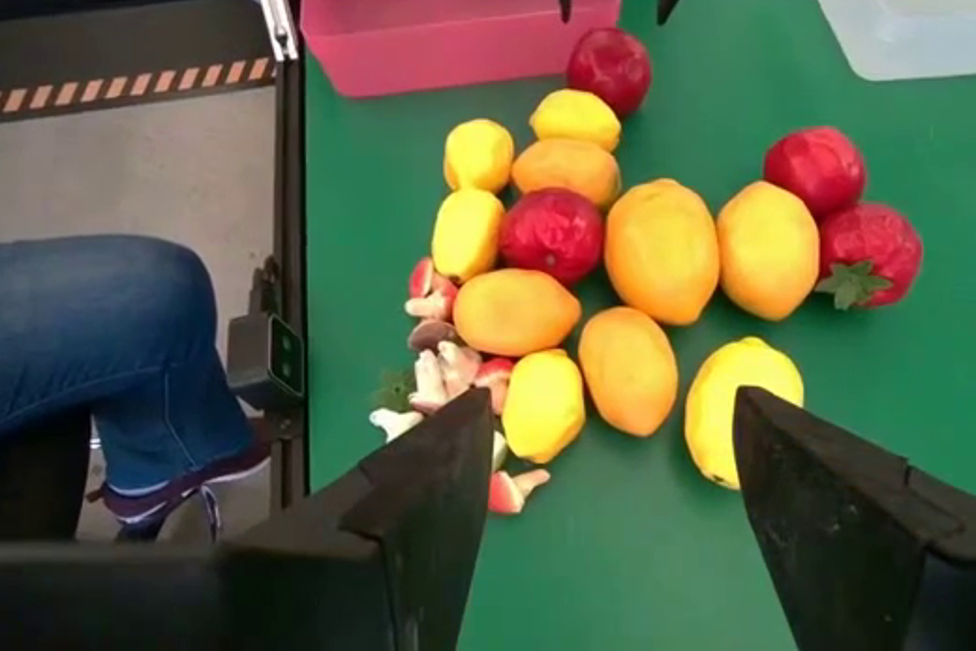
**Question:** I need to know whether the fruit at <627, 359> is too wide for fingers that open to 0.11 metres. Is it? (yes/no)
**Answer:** no

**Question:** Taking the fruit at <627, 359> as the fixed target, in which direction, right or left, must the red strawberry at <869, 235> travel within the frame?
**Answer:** left

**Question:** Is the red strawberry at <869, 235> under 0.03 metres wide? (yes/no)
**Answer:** no

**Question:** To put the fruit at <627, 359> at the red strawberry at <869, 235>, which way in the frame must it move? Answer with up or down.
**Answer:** up

